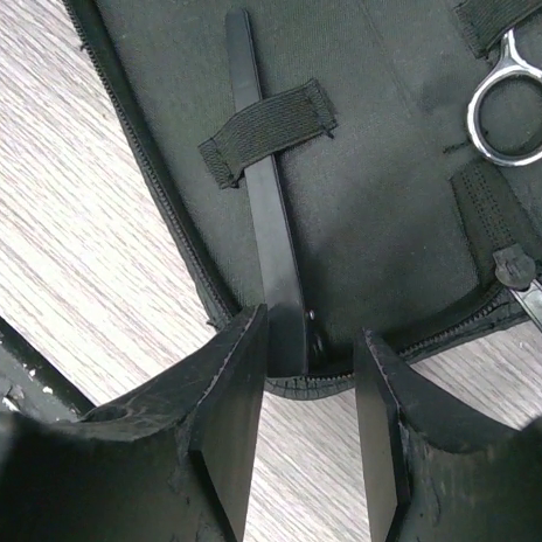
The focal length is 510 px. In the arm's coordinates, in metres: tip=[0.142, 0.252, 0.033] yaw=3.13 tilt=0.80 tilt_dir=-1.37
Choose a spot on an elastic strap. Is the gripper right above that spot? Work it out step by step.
Elastic strap: at (285, 119)
Where the gripper would land: (306, 337)
Offset right in the image ~ -0.009 m
Offset up in the image ~ 0.066 m
Image right, in the arm's axes = (cos(yaw), sin(yaw)) = (cos(3.13), sin(3.13)) = (-1.000, 0.012)
Image up, in the arm's axes = (-sin(yaw), cos(yaw)) = (-0.012, -1.000)
Move = offset right * image right + offset up * image up = -0.009 * (-1.000, 0.012) + 0.066 * (-0.012, -1.000) = (0.008, -0.066) m
Goal = tip + move = (0.142, 0.252) + (0.008, -0.066) = (0.150, 0.186) m
Length of the move = sqrt(0.008**2 + (-0.066)**2) = 0.066 m
Lined up (within 0.02 m)? 0.066 >= 0.02, so no
